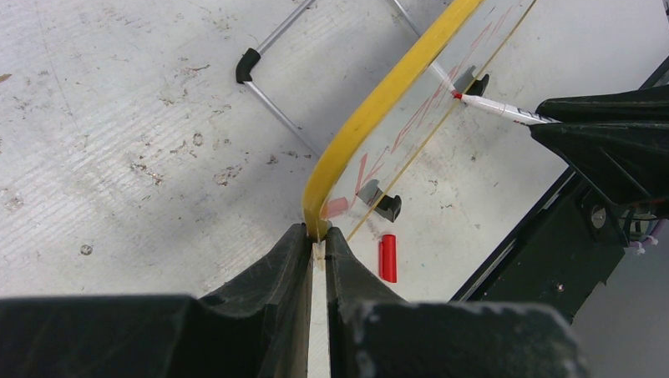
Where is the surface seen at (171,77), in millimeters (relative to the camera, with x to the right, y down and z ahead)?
(-109, -75, 240)

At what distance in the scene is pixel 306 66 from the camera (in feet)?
0.924

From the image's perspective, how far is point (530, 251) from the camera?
1.326ft

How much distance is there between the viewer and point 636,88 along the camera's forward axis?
1.632 ft

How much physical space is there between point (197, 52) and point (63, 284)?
17.1 centimetres

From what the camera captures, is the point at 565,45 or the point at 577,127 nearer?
the point at 577,127

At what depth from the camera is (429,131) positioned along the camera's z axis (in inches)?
13.32

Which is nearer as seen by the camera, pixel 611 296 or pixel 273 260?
pixel 273 260

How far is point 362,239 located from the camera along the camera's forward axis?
30.9 centimetres

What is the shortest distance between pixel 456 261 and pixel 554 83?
9.50 inches

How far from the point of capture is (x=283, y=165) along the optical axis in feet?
0.906

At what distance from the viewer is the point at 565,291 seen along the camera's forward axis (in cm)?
43.1

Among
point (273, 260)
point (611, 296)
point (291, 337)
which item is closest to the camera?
point (291, 337)

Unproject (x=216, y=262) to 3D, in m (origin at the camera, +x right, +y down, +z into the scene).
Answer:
(-0.084, 0.053, 0.256)

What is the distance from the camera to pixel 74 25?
216 mm

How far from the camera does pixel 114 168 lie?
227mm

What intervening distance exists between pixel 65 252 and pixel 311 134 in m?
0.182

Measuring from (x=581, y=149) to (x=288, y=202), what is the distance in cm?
20.4

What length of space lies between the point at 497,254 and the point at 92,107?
1.267 feet

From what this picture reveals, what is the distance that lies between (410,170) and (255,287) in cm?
26.6

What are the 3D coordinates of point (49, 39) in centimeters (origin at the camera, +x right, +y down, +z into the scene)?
(-16.9, -8.9, 21.0)

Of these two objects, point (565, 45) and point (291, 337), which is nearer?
point (291, 337)

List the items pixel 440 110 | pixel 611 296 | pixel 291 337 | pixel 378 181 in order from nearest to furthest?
1. pixel 291 337
2. pixel 378 181
3. pixel 440 110
4. pixel 611 296
